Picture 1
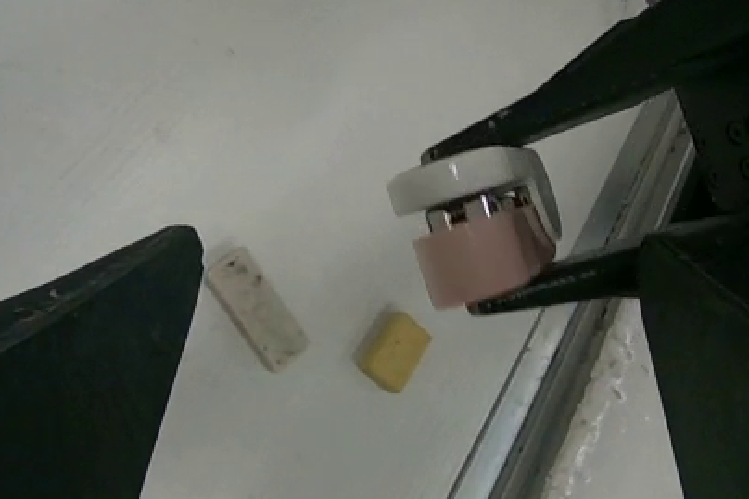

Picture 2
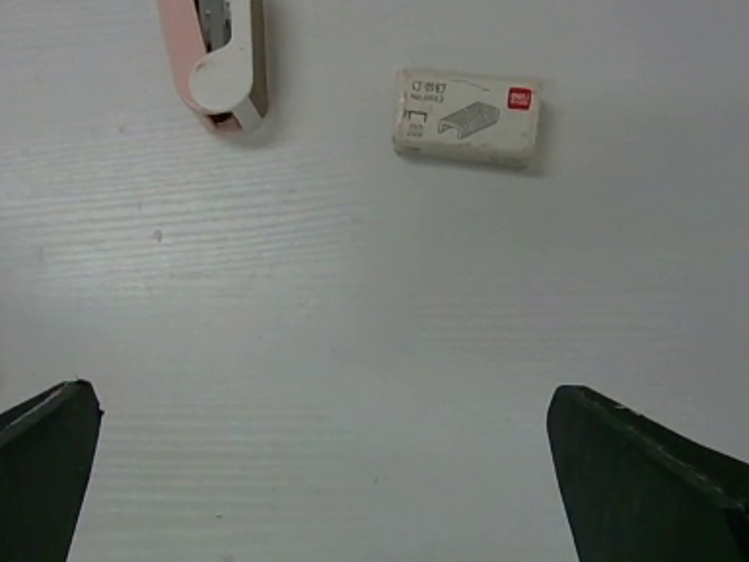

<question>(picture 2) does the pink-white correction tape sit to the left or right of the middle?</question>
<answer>left</answer>
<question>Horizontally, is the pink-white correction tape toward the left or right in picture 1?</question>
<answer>right</answer>
